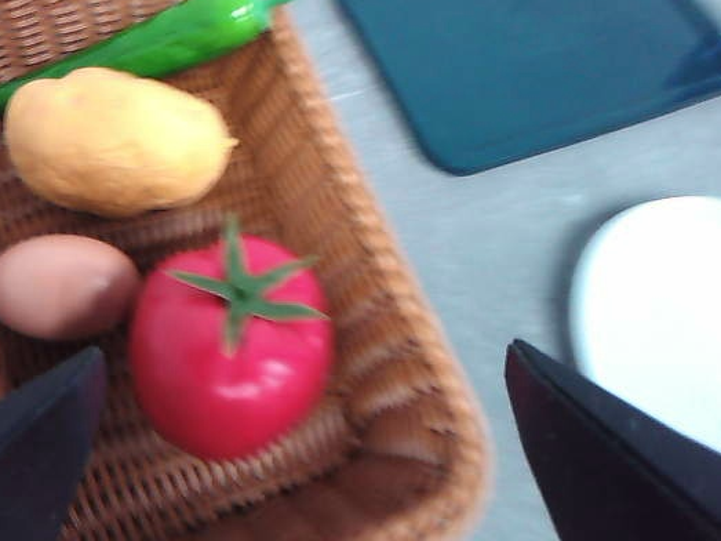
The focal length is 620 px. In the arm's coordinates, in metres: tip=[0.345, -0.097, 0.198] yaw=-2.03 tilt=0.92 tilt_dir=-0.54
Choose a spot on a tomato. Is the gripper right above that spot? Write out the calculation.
Tomato: at (232, 330)
Spot straight below the gripper: (270, 488)
Error right in the image ≈ -0.018 m
Error up in the image ≈ 0.039 m
Image right, in the arm's axes = (cos(yaw), sin(yaw)) = (cos(-2.03), sin(-2.03)) = (-0.443, -0.896)
Image up, in the arm's axes = (-sin(yaw), cos(yaw)) = (0.896, -0.443)
Move = error right × image right + error up × image up = -0.018 × (-0.443, -0.896) + 0.039 × (0.896, -0.443) = (0.043, -0.001) m
Target = tip + move = (0.345, -0.097) + (0.043, -0.001) = (0.388, -0.098) m
Length of the move = √(0.043² + (-0.001)²) = 0.043 m
Lined up (within 0.02 m)? 0.043 ≥ 0.02, so no
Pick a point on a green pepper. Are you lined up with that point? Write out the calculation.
Green pepper: at (222, 17)
Spot straight below the gripper: (270, 488)
Error right in the image ≈ -0.031 m
Error up in the image ≈ 0.192 m
Image right, in the arm's axes = (cos(yaw), sin(yaw)) = (cos(-2.03), sin(-2.03)) = (-0.443, -0.896)
Image up, in the arm's axes = (-sin(yaw), cos(yaw)) = (0.896, -0.443)
Move = error right × image right + error up × image up = -0.031 × (-0.443, -0.896) + 0.192 × (0.896, -0.443) = (0.186, -0.057) m
Target = tip + move = (0.345, -0.097) + (0.186, -0.057) = (0.531, -0.154) m
Length of the move = √(0.186² + (-0.057)²) = 0.195 m
Lined up (within 0.02 m)? 0.195 ≥ 0.02, so no
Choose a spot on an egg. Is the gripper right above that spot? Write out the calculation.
Egg: at (57, 286)
Spot straight below the gripper: (270, 488)
Error right in the image ≈ -0.088 m
Error up in the image ≈ 0.066 m
Image right, in the arm's axes = (cos(yaw), sin(yaw)) = (cos(-2.03), sin(-2.03)) = (-0.443, -0.896)
Image up, in the arm's axes = (-sin(yaw), cos(yaw)) = (0.896, -0.443)
Move = error right × image right + error up × image up = -0.088 × (-0.443, -0.896) + 0.066 × (0.896, -0.443) = (0.098, 0.050) m
Target = tip + move = (0.345, -0.097) + (0.098, 0.050) = (0.443, -0.047) m
Length of the move = √(0.098² + 0.050²) = 0.110 m
Lined up (within 0.02 m)? 0.110 ≥ 0.02, so no
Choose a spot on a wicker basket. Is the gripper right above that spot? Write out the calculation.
Wicker basket: at (388, 464)
Spot straight below the gripper: (270, 488)
Error right in the image ≈ 0.045 m
Error up in the image ≈ 0.006 m
Image right, in the arm's axes = (cos(yaw), sin(yaw)) = (cos(-2.03), sin(-2.03)) = (-0.443, -0.896)
Image up, in the arm's axes = (-sin(yaw), cos(yaw)) = (0.896, -0.443)
Move = error right × image right + error up × image up = 0.045 × (-0.443, -0.896) + 0.006 × (0.896, -0.443) = (-0.015, -0.043) m
Target = tip + move = (0.345, -0.097) + (-0.015, -0.043) = (0.330, -0.140) m
Length of the move = √((-0.015)² + (-0.043)²) = 0.046 m
Lined up (within 0.02 m)? 0.046 ≥ 0.02, so no
